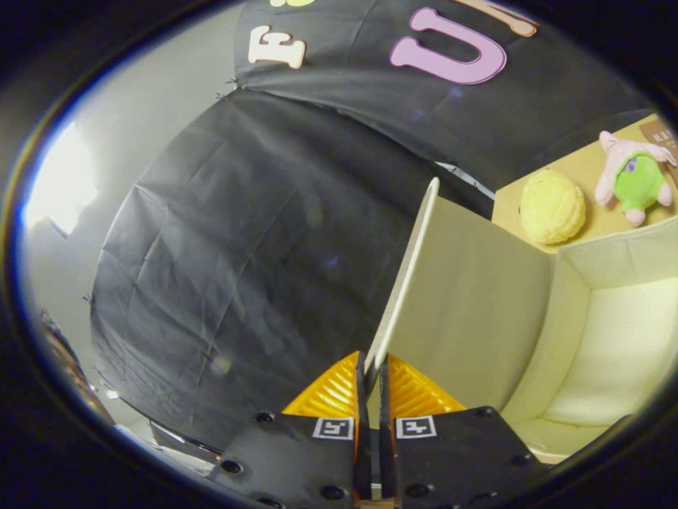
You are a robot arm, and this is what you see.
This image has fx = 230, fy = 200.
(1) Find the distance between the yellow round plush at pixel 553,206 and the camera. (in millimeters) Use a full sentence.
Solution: The z-distance from the camera to the yellow round plush at pixel 553,206 is 294 millimeters.
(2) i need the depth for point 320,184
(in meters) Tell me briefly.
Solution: The distance from the camera to point 320,184 is 0.714 meters.
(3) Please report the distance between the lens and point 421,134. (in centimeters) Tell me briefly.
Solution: Point 421,134 has a depth from the camera of 69.2 centimeters.
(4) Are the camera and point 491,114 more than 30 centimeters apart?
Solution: Yes
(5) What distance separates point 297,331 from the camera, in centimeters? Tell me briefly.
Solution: Point 297,331 appears at a camera distance of 63.1 centimeters.
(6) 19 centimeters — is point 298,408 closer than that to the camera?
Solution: Yes
